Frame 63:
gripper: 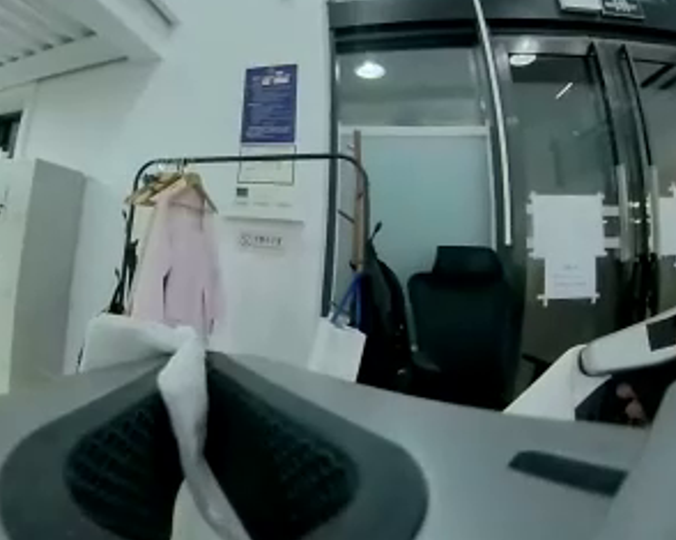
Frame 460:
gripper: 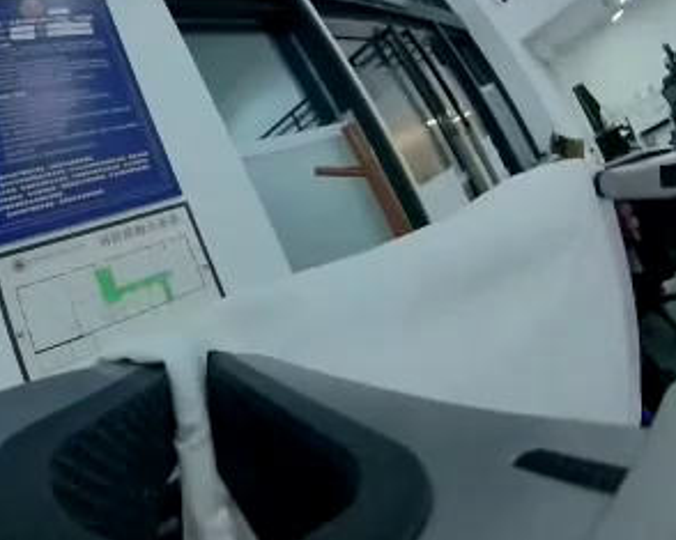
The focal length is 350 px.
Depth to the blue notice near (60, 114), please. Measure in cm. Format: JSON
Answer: {"value_cm": 35}
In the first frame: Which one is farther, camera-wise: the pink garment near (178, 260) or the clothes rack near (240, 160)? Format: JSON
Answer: {"value": "clothes rack"}
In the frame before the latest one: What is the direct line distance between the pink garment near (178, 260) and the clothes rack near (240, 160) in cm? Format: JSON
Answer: {"value_cm": 69}
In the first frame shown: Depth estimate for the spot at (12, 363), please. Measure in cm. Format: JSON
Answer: {"value_cm": 140}
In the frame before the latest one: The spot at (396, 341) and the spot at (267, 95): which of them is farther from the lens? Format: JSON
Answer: {"value": "spot at (267, 95)"}
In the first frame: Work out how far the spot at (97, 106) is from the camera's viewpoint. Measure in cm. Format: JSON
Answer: {"value_cm": 177}
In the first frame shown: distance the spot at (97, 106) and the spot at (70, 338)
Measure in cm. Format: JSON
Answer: {"value_cm": 162}
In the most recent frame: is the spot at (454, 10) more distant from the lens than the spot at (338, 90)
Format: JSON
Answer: {"value": true}
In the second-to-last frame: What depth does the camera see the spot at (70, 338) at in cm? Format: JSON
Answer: {"value_cm": 181}
